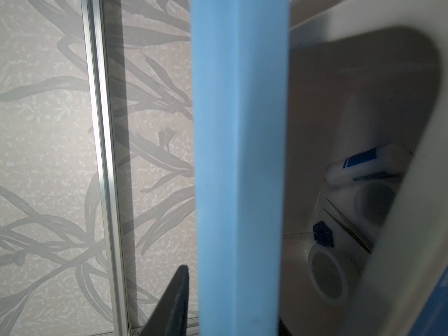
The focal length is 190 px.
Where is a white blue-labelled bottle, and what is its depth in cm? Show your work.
Location: (382, 162)
Opposite edges: (366, 151), (371, 179)
Span in pixels = √((371 - 366)² + (179 - 151)²) = 28 px
True span ≈ 3.0 cm
Distance = focal length · true span / span in pixels = 190 · 3.0 / 28 = 20.4 cm
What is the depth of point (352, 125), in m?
0.256
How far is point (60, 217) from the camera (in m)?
0.424
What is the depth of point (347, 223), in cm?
26.5
